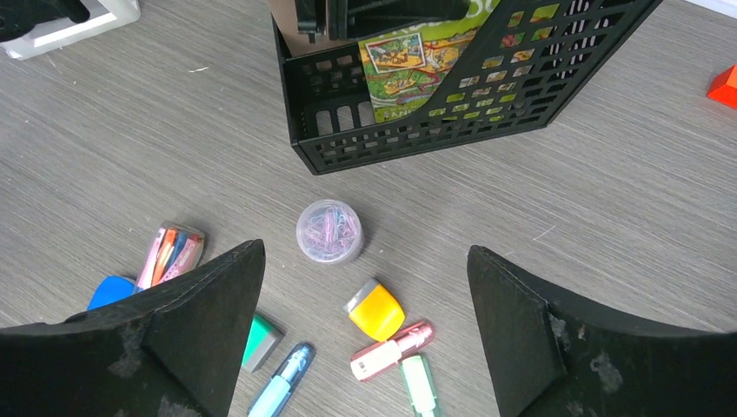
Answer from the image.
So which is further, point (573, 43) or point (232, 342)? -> My answer is point (573, 43).
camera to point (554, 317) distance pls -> About 8.1cm.
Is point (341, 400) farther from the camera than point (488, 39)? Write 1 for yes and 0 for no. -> 1
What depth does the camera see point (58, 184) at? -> It's roughly 43.6cm from the lens.
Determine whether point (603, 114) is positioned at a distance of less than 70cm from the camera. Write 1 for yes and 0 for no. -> 1
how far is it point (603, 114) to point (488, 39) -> They're about 24.4cm apart.
